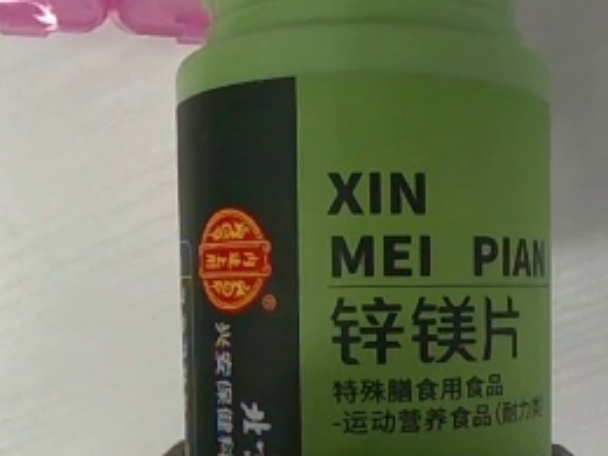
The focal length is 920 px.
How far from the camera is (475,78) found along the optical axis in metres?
0.106

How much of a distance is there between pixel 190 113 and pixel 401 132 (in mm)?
28

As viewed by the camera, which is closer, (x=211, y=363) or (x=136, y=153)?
(x=211, y=363)

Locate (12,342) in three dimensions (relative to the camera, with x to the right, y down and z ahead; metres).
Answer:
(-0.066, 0.027, 0.214)

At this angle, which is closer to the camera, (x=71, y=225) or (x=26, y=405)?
(x=71, y=225)

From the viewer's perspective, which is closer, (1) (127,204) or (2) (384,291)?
(2) (384,291)

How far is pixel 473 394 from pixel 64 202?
0.385ft

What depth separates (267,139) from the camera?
106mm

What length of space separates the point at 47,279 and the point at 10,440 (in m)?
0.050

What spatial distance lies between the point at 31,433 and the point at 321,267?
0.489 ft

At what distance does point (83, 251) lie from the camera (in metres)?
0.201

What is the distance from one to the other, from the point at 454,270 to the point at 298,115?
24 mm

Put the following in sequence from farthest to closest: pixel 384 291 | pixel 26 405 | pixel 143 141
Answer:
pixel 26 405 → pixel 143 141 → pixel 384 291

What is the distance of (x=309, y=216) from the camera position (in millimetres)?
103

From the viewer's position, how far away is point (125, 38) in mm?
178

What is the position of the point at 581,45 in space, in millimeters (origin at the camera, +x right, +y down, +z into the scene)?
(50, -33, 166)

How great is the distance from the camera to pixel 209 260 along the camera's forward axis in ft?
0.366

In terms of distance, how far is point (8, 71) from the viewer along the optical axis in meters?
0.184

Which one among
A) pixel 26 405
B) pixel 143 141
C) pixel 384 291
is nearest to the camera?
pixel 384 291

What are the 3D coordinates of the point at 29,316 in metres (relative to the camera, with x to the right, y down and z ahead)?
(-0.061, 0.020, 0.211)

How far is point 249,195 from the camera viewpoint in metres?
0.107

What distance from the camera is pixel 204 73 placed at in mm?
113
